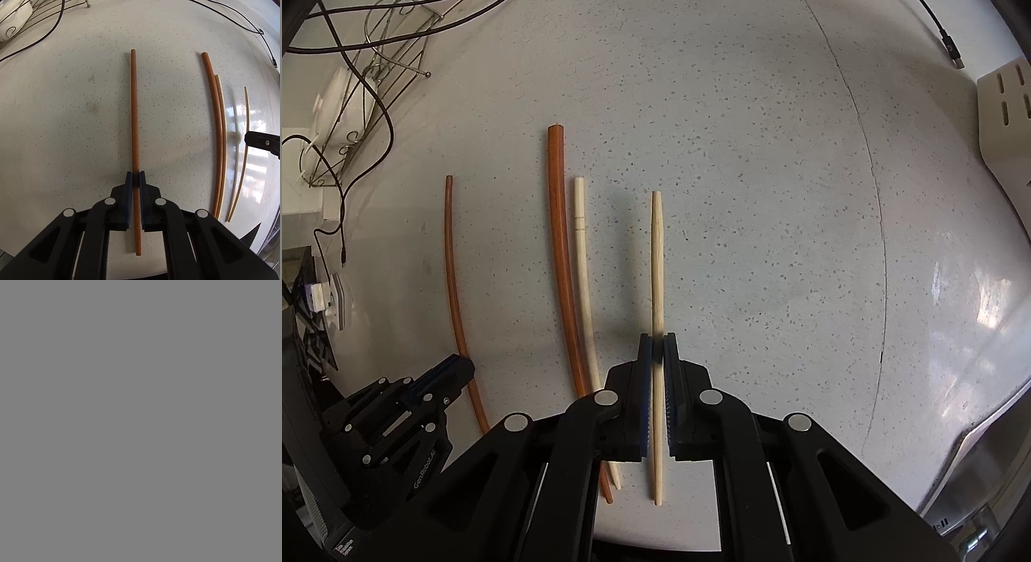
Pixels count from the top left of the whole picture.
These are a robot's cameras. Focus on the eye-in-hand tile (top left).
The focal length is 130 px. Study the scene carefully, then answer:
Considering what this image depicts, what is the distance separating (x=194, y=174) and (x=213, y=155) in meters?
0.033

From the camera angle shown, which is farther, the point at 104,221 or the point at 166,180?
the point at 166,180

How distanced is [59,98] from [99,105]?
0.162 feet

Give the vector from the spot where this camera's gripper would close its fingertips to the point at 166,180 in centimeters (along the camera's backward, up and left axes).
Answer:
(-0.7, -0.5, -3.2)

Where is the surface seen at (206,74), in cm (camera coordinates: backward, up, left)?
(-13.7, 8.2, -8.3)

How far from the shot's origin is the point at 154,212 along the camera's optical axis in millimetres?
71

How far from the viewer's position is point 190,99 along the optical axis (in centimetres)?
13.6

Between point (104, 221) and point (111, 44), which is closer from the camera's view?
point (104, 221)

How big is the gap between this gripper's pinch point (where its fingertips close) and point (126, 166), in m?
0.017

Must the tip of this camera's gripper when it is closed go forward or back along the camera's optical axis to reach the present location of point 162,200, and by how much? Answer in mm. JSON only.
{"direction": "back", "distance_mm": 52}

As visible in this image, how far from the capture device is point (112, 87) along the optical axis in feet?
0.418

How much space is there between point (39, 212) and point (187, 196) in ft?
0.654

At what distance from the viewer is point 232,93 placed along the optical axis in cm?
14.2

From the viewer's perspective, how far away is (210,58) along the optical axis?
137 mm

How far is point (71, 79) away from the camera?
0.122 metres

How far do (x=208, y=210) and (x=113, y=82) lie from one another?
0.654ft

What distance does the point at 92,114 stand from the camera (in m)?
0.126

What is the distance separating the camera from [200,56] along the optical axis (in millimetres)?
135

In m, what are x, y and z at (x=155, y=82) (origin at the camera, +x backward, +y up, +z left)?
(-0.131, 0.062, -0.016)

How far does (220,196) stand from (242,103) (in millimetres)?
135

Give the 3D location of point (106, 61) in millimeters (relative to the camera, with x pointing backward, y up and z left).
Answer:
(-125, 88, 36)

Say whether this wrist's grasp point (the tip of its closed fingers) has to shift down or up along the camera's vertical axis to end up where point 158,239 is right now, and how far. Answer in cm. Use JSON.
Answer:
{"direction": "down", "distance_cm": 9.4}

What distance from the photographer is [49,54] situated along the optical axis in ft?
0.381

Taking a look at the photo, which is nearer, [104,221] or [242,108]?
[104,221]

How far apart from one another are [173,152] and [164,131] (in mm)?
25

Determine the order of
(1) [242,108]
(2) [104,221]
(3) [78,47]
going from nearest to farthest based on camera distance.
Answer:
(2) [104,221] → (3) [78,47] → (1) [242,108]

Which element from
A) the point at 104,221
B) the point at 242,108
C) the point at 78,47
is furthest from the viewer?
the point at 242,108
